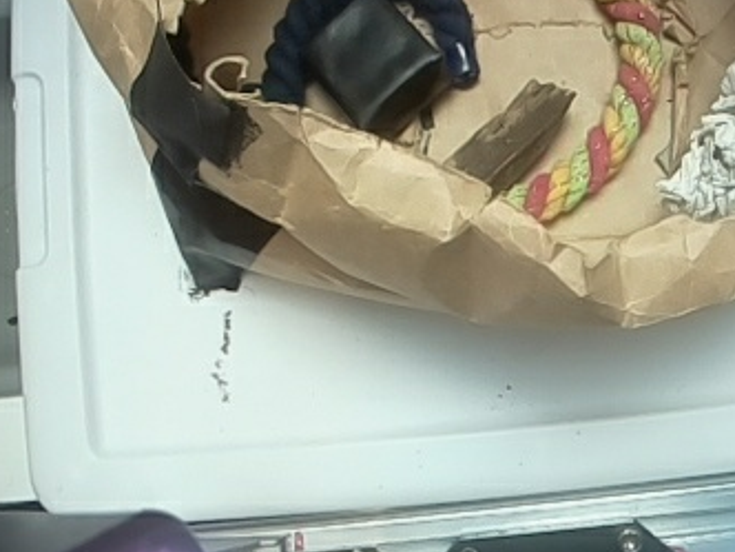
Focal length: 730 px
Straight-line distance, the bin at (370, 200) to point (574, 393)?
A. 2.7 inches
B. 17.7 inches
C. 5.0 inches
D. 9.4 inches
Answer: C.
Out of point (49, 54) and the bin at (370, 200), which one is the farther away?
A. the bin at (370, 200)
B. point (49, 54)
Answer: B.
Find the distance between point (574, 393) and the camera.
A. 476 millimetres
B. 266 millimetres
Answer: B.
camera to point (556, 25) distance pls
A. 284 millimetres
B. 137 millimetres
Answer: A.
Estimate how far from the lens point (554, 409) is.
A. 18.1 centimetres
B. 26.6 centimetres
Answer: B.
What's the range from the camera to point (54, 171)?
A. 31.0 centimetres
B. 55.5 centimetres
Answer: A.
